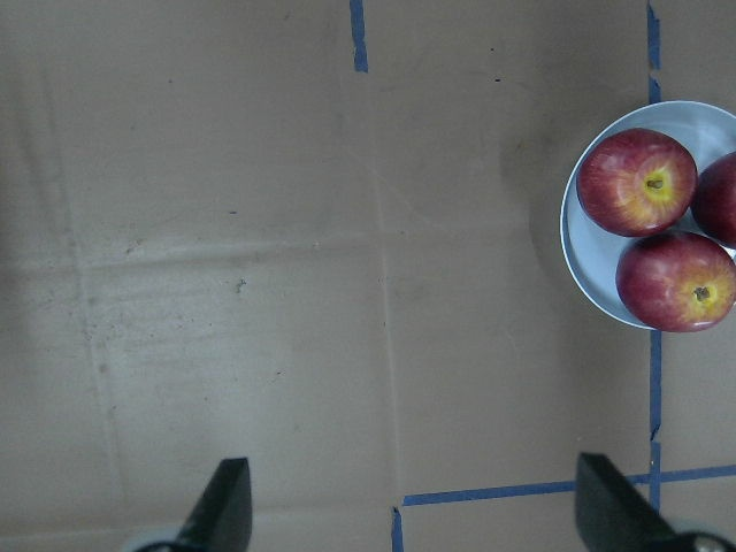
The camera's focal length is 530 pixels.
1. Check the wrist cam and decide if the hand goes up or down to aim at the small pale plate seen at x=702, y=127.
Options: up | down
up
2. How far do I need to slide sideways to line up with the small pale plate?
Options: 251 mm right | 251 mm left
251 mm right
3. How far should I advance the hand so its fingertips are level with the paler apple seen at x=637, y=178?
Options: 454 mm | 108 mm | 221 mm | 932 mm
221 mm
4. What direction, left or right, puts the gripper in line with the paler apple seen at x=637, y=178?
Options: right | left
right
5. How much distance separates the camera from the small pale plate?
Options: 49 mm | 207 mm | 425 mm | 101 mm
425 mm
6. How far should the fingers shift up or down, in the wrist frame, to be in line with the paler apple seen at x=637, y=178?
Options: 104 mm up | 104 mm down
104 mm up
